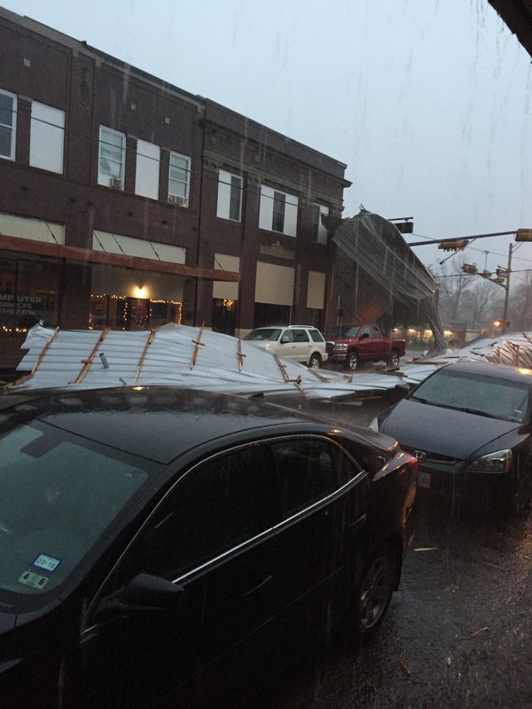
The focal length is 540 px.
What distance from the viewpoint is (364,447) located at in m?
3.56

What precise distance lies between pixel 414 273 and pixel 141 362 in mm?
22520

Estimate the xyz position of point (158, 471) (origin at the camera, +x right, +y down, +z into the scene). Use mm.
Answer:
(-451, 488, 2270)

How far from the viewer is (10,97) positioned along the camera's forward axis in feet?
57.9

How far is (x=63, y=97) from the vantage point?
19.0 m

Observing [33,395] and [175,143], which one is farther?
[175,143]

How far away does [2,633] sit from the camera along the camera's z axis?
5.71 ft

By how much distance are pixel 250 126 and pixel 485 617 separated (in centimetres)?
2544

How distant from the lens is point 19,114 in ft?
58.7

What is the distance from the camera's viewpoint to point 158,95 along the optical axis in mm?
21969

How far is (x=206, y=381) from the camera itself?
9945 millimetres

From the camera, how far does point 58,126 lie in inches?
738

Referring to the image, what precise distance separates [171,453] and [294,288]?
1079 inches

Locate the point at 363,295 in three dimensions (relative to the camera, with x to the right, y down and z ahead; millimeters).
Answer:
(5710, -3436, 31609)

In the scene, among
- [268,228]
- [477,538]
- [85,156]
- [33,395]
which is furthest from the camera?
[268,228]

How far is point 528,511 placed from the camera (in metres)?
5.97

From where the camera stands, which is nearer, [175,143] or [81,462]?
[81,462]

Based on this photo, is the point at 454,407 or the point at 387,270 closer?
the point at 454,407

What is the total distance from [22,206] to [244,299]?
442 inches

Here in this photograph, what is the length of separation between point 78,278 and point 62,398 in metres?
17.9

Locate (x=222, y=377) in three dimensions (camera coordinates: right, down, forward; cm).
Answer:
(-84, 45, 1040)

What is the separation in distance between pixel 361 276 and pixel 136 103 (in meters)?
15.6

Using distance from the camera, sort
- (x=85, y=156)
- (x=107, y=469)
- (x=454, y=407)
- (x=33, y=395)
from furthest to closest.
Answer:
(x=85, y=156) > (x=454, y=407) > (x=33, y=395) > (x=107, y=469)
